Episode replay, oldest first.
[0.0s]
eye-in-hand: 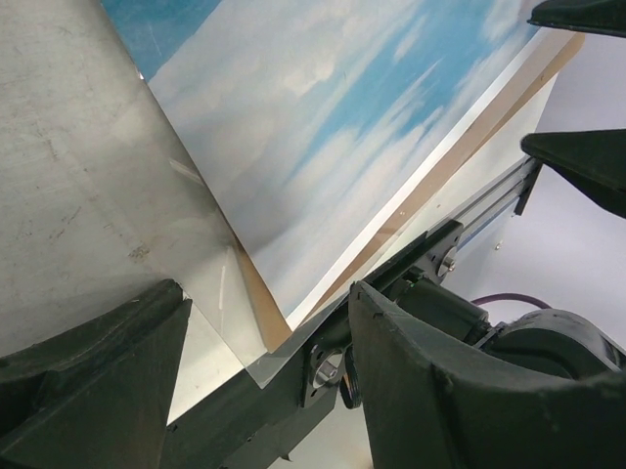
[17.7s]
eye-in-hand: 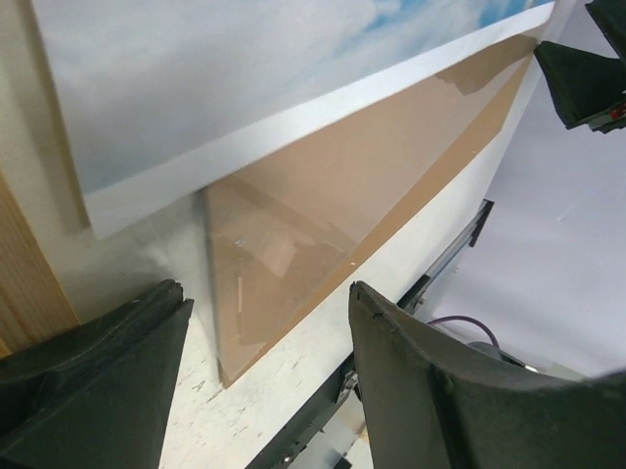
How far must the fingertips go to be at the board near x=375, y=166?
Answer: Roughly 11.9 centimeters.
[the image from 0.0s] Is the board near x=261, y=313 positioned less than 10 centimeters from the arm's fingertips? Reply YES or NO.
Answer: YES.
